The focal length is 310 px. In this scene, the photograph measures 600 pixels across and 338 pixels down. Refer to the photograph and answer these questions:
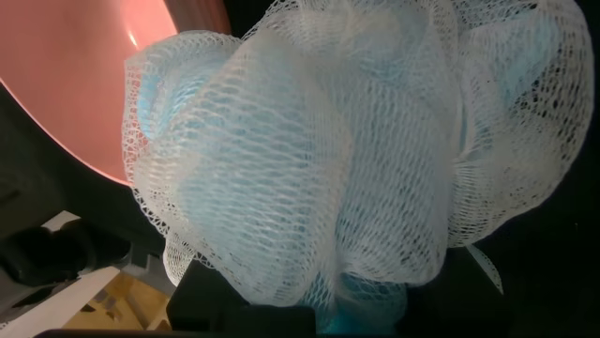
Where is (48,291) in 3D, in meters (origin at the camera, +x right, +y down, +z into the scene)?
(-0.328, 0.157, 0.396)

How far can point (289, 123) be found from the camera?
2.96 inches

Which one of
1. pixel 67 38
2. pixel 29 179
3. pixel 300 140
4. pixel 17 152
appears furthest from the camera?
pixel 29 179

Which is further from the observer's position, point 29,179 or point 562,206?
point 29,179

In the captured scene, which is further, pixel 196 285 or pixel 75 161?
pixel 75 161

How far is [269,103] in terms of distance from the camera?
0.246 feet

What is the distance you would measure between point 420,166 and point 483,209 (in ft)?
0.09

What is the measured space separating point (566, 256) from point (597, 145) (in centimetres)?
6.7

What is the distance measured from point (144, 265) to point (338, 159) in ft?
1.73

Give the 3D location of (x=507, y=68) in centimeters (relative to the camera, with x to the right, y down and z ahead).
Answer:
(6.0, -3.0, 8.6)

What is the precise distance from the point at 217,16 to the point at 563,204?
7.54 inches

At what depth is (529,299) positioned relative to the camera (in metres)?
0.18

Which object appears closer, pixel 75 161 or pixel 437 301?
pixel 437 301

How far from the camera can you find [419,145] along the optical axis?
0.08 metres

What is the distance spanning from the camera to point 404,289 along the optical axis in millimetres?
86

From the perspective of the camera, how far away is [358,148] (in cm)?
7.8

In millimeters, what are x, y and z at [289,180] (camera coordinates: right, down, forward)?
(-2, 2, 76)

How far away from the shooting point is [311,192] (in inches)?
3.04

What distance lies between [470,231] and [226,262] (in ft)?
0.24

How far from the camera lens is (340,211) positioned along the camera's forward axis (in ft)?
0.26

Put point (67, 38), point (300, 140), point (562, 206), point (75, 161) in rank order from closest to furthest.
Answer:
point (300, 140)
point (562, 206)
point (67, 38)
point (75, 161)

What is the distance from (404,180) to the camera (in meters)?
0.08

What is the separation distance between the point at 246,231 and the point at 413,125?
5.1cm
